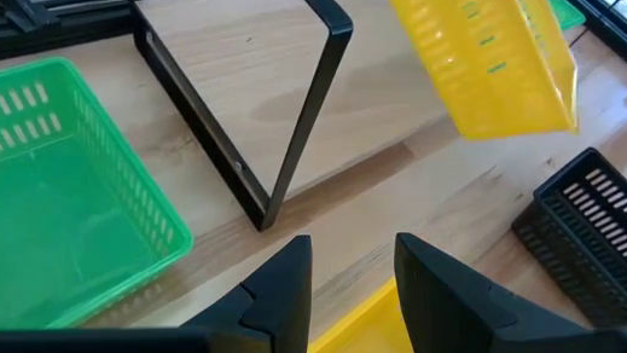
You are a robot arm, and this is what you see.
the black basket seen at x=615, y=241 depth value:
36.6cm
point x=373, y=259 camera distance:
30.1cm
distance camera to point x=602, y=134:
47.6cm
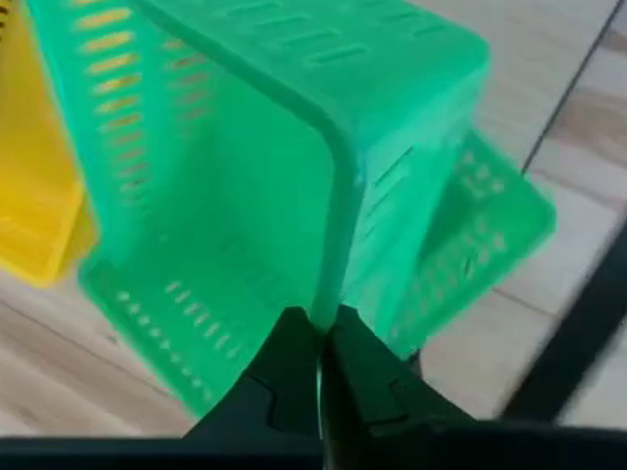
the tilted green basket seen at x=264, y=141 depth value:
18.0cm
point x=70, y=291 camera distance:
32.6cm
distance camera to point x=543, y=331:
27.7cm
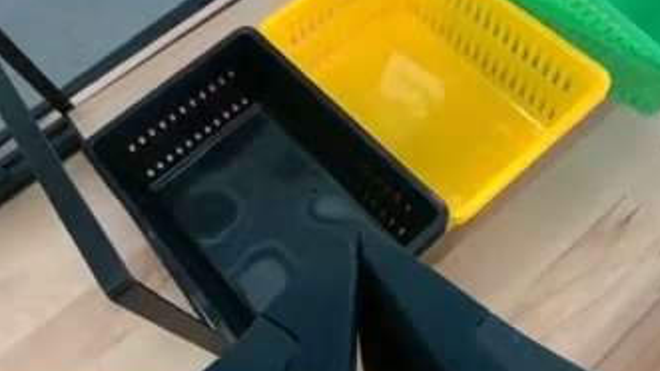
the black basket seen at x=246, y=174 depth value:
40.6cm
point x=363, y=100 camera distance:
43.0cm
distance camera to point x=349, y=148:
35.9cm
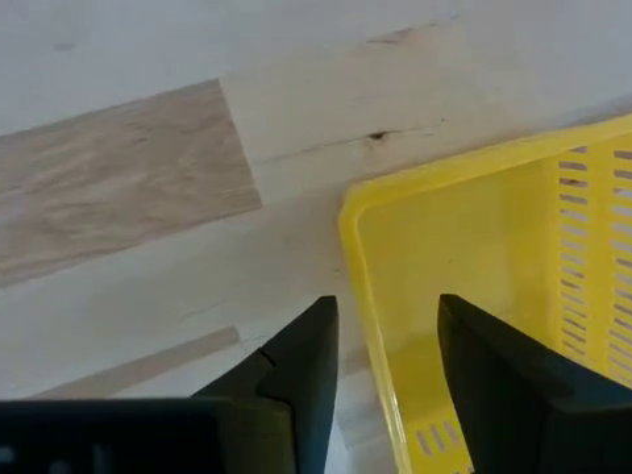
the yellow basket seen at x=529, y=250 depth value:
18.9cm
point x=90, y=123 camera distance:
14.3cm
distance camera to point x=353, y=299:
18.2cm
